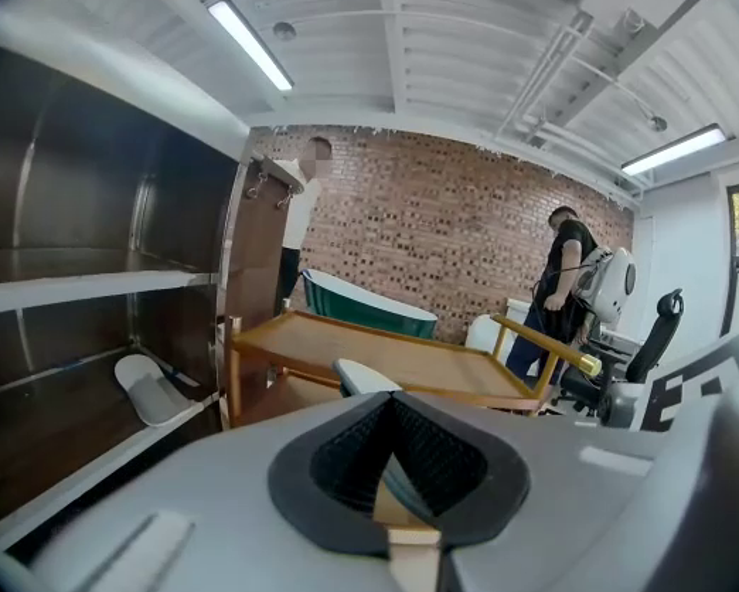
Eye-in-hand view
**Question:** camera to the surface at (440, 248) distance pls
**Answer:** 86.8 inches.

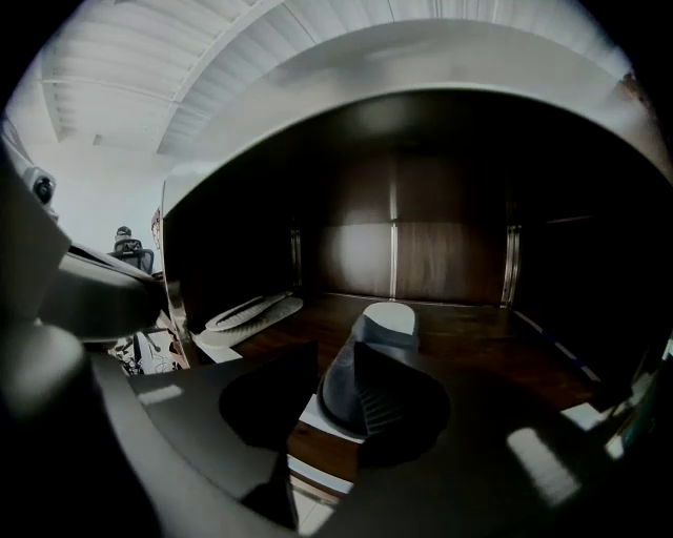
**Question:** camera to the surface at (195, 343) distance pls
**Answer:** 10.2 inches.

